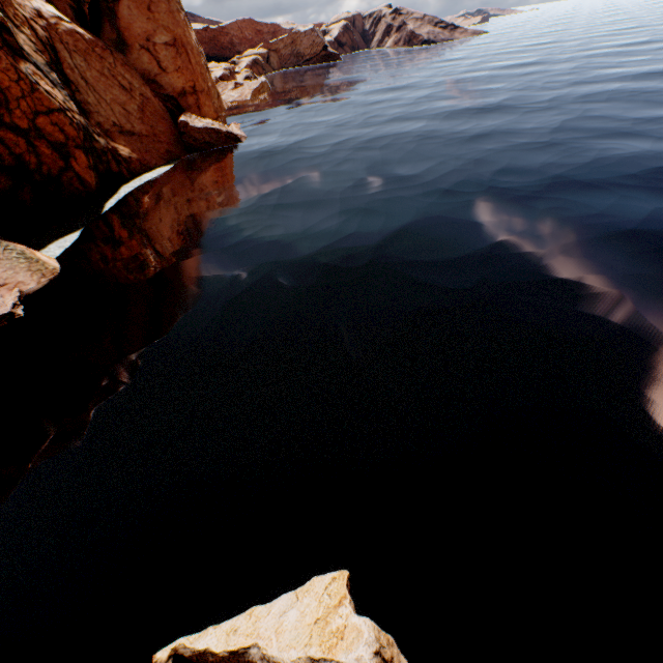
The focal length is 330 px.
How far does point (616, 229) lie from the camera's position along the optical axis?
42.4 feet

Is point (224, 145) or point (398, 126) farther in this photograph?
point (224, 145)

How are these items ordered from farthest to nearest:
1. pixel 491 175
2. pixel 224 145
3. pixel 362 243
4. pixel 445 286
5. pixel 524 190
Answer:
pixel 224 145 > pixel 491 175 > pixel 524 190 > pixel 362 243 > pixel 445 286

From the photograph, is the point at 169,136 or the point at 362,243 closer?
the point at 362,243

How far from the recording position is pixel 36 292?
573 inches

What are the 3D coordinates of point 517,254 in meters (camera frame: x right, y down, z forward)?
(6.99, -2.90, 12.47)

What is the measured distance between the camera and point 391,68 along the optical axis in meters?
62.9

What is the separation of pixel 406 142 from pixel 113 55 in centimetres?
2496

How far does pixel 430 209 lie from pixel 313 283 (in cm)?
772

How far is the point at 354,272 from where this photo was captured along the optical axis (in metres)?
12.8

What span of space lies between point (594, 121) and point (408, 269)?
23085 mm

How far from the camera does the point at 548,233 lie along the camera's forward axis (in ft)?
43.6

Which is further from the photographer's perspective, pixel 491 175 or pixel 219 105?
pixel 219 105

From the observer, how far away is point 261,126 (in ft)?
118

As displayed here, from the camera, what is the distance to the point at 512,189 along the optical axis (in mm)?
16828

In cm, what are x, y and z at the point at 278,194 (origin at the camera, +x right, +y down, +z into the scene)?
(-324, -833, 2011)

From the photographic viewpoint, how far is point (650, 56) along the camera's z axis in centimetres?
4069

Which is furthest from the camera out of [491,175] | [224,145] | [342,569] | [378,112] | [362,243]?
[378,112]

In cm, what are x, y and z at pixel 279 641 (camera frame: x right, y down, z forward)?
(-77, 456, 488)

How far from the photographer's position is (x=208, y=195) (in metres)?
21.5

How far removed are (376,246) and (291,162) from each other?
15.0 m

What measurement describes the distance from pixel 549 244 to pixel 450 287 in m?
4.75

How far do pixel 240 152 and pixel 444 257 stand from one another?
23.5 m
